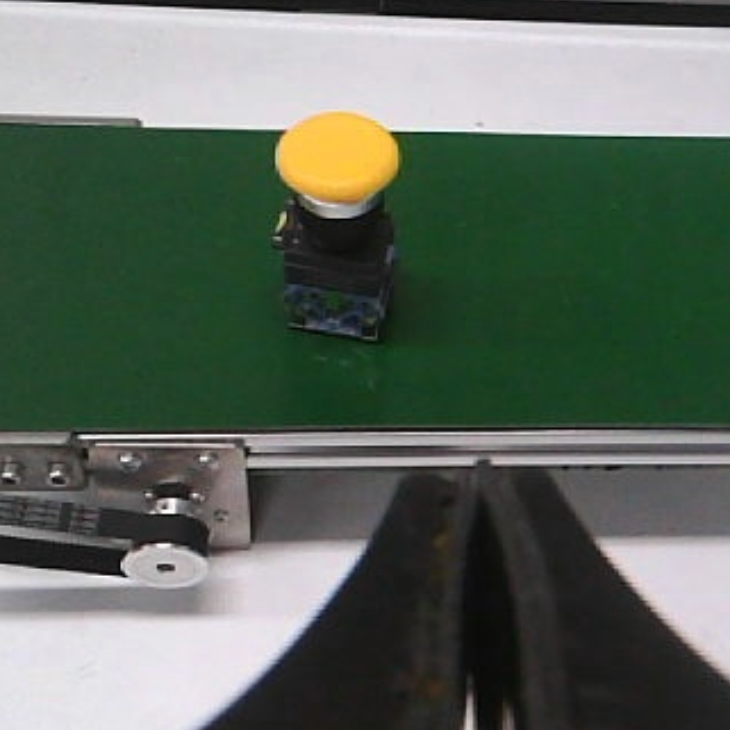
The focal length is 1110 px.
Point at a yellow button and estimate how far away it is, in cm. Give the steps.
Position in the image: (337, 155)
Edge pixels: (276, 158), (399, 158)
Apparent size = 399 - 276 = 123 px
Actual size ≈ 3.7 cm
Distance from the camera = focal length × actual size / apparent size = 1110 × 3.7 / 123 = 33.4 cm
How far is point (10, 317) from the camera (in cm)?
38.2
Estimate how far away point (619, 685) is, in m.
0.07
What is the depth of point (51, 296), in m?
0.39
